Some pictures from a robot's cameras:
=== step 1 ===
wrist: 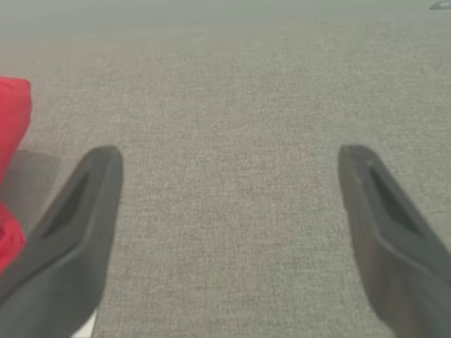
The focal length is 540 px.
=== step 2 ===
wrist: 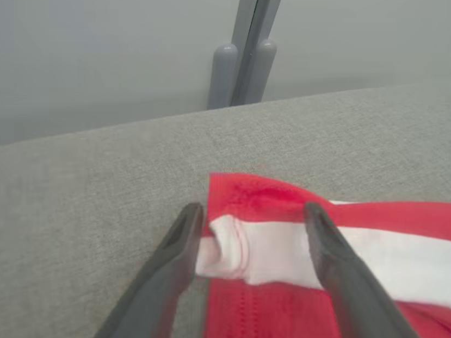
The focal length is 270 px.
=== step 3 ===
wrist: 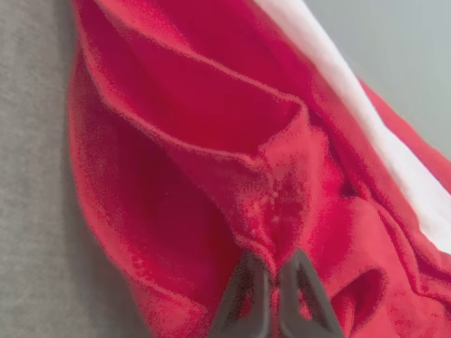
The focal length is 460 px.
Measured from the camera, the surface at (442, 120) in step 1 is 30.9 centimetres away.
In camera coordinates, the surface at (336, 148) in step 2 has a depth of 17.7 centimetres.
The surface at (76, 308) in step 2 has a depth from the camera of 9.7 centimetres.
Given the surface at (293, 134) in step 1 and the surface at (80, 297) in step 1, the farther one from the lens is the surface at (293, 134) in step 1.
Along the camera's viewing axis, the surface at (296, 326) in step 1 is 22.4 centimetres out.
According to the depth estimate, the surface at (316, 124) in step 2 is 19.0 centimetres from the camera.
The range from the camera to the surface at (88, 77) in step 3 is 12.4 centimetres.
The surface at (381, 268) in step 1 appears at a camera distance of 8.2 centimetres.
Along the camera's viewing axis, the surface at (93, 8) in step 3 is 13.6 centimetres out.
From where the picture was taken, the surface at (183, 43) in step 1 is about 42.6 centimetres away.
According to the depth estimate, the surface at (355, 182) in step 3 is 16.6 centimetres from the camera.
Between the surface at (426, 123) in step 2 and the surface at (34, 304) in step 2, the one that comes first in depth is the surface at (34, 304) in step 2.
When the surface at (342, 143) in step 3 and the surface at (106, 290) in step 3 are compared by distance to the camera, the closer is the surface at (106, 290) in step 3.
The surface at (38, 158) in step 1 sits 31.6 centimetres from the camera.
